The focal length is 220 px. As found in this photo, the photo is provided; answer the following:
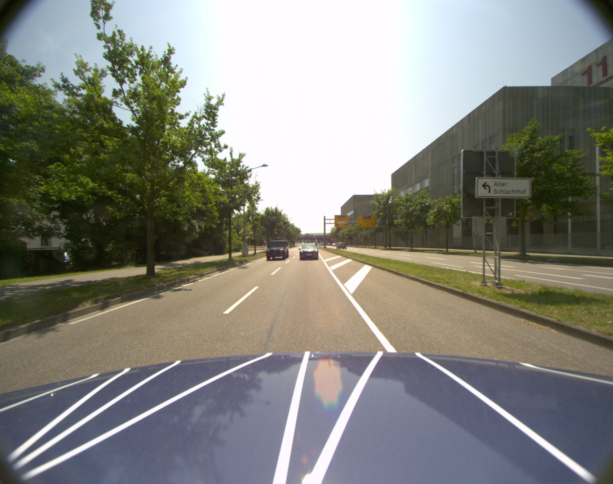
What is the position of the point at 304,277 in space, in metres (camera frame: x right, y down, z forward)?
(-0.15, 1.60, 10.29)

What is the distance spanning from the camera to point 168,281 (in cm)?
918

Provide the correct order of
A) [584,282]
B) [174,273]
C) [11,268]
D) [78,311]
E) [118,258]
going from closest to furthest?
[78,311] < [584,282] < [174,273] < [11,268] < [118,258]

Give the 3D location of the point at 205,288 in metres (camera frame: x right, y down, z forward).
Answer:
(-4.03, 1.72, 8.50)

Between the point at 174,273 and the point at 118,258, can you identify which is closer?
the point at 174,273

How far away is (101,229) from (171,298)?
13026 mm

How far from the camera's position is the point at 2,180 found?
34.9 feet

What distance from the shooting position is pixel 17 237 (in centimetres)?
1327

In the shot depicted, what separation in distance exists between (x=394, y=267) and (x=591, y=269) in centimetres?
1114

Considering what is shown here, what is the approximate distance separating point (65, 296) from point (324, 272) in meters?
9.92

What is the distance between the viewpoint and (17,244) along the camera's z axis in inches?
521

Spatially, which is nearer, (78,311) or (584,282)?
(78,311)

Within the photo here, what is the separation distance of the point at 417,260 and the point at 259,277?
44.1 feet

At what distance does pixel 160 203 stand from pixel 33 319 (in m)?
8.48

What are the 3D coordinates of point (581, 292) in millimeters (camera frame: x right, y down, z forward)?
(8312, 1457, 6535)

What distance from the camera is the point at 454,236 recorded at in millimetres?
37985

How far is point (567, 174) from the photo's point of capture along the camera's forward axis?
702 inches

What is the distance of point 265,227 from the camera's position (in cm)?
3772

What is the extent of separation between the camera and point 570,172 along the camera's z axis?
1773 cm

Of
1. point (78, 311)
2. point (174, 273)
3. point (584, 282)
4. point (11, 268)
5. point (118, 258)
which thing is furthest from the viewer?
point (118, 258)

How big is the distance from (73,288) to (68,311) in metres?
4.05

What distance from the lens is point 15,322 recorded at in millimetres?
4588

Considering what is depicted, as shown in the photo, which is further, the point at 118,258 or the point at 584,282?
the point at 118,258
